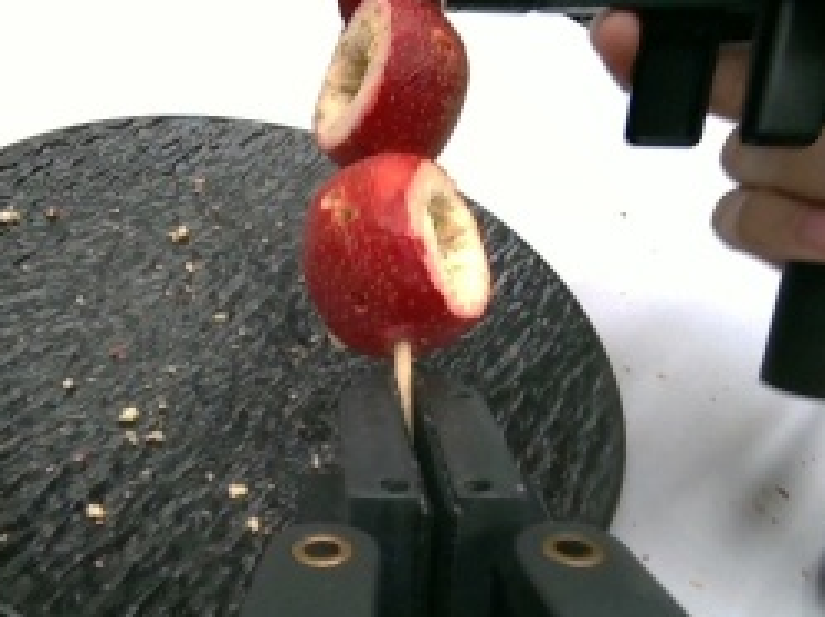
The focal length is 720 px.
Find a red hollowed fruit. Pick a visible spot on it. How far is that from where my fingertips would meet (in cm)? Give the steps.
Where the fingertips would meet: at (393, 442), depth ≈ 11.4 cm
Red hollowed fruit: at (395, 273), depth ≈ 9.0 cm
Forward = object depth - fingertip depth = 9.0 - 11.4 = -2.4 cm
Right of the fingertips ≈ -0.2 cm
Down from the fingertips ≈ -2.3 cm
Total distance = sqrt(forward^2 + right^2 + down^2) = sqrt((-2.4)^2 + (-0.2)^2 + (-2.3)^2) = 3.3 cm
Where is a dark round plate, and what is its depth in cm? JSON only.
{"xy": [44, 313], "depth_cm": 19.7}
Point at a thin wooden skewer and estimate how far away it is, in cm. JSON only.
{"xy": [405, 403], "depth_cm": 9.9}
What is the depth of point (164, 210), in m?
0.24
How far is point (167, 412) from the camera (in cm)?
18.7
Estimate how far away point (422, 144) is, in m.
0.11
